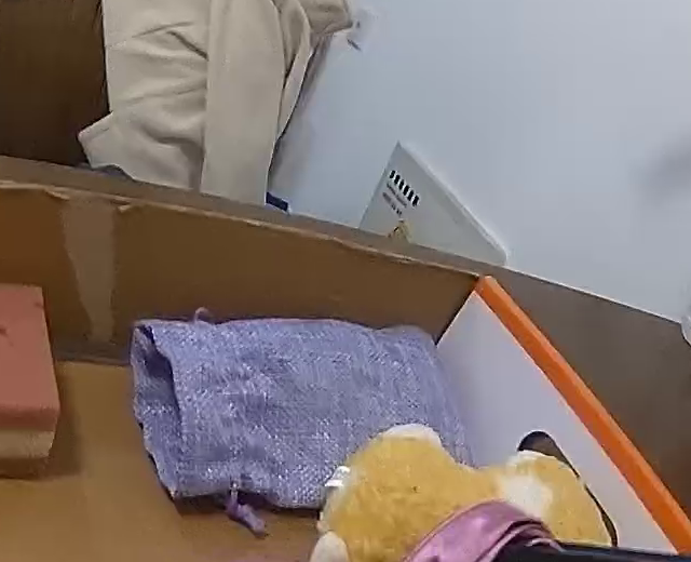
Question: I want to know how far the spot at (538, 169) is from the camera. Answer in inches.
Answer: 44.4 inches

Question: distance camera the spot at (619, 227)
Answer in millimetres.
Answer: 963 millimetres

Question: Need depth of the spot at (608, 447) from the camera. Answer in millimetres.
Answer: 283 millimetres

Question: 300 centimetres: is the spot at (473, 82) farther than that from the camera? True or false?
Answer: false

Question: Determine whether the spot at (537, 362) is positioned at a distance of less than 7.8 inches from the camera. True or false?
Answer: false

